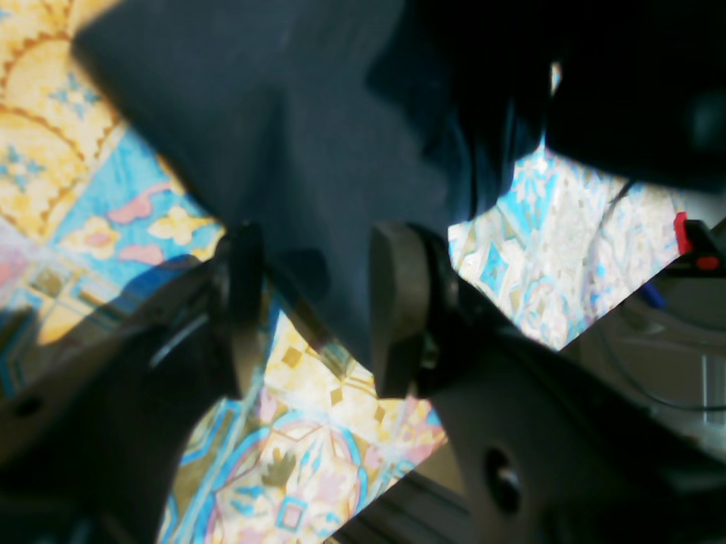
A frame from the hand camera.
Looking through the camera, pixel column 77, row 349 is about 11.8 centimetres away.
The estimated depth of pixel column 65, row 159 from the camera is 11.6 centimetres.
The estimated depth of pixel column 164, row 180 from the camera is 13.5 centimetres.
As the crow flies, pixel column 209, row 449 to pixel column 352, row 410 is 7.2 centimetres.
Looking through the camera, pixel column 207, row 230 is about 14.2 centimetres away.
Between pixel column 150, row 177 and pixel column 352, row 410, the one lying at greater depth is pixel column 352, row 410.
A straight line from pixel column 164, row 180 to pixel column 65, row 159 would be 2.9 centimetres long.
